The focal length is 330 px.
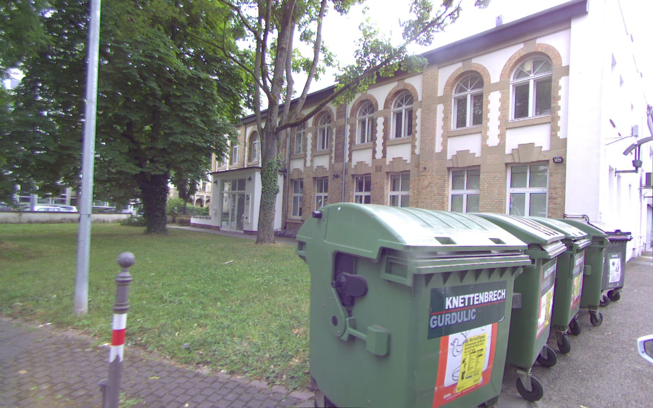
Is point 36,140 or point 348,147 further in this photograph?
point 348,147

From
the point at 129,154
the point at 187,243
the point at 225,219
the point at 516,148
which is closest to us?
the point at 187,243

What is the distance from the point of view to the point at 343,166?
16763mm

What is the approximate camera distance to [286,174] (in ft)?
66.1

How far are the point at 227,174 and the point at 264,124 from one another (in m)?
10.8

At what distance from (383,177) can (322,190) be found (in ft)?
14.2

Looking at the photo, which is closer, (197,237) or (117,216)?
(197,237)

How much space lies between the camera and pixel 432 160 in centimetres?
1323

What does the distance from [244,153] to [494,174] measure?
1739cm

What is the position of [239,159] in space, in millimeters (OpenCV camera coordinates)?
(-6510, -3273, 24313)

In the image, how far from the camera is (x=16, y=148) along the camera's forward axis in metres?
10.8

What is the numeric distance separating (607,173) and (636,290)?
5.77m

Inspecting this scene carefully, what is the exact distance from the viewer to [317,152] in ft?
59.8

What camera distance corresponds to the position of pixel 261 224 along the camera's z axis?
11478 mm

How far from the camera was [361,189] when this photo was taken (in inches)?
639

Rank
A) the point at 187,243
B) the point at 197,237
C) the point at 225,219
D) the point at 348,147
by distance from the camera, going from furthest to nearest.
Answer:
the point at 225,219 → the point at 348,147 → the point at 197,237 → the point at 187,243

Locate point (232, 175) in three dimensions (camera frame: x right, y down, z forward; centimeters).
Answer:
(-610, -190, 2109)

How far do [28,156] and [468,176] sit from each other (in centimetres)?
1575

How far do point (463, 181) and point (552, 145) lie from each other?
304 cm

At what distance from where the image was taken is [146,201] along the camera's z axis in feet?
49.7

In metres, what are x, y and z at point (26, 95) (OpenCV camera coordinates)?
(-11.21, -3.97, 12.41)

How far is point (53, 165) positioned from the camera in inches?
497
